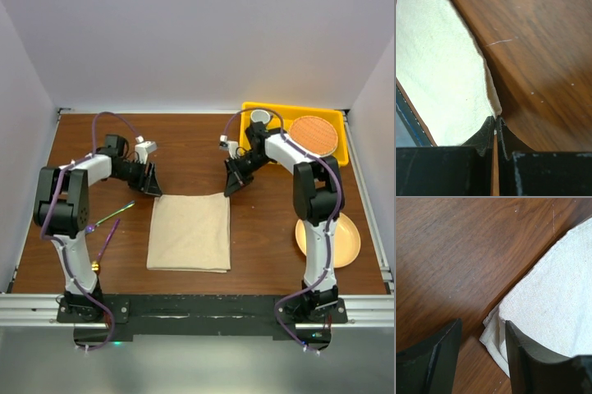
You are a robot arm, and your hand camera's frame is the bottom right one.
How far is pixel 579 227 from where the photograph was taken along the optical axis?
0.719ft

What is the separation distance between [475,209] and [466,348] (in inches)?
5.29

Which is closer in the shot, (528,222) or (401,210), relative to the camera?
(401,210)

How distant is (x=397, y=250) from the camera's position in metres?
0.12

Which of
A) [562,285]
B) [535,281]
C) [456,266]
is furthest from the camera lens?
[562,285]

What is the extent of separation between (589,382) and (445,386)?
8.8 centimetres

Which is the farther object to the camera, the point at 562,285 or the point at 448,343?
the point at 562,285

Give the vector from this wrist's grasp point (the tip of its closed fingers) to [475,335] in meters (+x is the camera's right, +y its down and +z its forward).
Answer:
(-0.009, 0.015, 0.017)

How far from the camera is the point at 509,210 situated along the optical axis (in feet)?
0.55

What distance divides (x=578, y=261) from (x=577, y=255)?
1.0 centimetres

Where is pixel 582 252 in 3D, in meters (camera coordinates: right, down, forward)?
(0.131, -0.064, 0.238)

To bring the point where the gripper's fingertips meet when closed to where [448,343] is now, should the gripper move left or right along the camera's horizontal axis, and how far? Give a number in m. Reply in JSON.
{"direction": "left", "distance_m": 0.019}

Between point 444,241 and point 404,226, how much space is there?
0.03 m

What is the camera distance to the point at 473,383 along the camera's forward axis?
17.2cm

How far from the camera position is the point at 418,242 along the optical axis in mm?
122

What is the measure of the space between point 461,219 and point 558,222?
143 millimetres

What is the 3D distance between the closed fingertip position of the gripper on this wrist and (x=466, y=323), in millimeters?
19

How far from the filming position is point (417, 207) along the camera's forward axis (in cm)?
11.8

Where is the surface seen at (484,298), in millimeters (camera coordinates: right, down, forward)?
(-10, 3, 165)

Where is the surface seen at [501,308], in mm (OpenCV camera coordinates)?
(8, 14, 172)

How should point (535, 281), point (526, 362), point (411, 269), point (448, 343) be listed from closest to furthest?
point (526, 362)
point (448, 343)
point (411, 269)
point (535, 281)

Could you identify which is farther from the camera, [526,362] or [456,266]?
[456,266]

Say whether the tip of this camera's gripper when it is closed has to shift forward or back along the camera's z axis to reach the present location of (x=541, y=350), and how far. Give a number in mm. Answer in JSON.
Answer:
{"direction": "back", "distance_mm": 68}

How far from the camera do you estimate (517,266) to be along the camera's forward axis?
0.18 meters

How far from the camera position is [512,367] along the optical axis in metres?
0.10

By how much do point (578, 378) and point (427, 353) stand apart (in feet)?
0.21

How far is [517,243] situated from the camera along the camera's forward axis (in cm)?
17.9
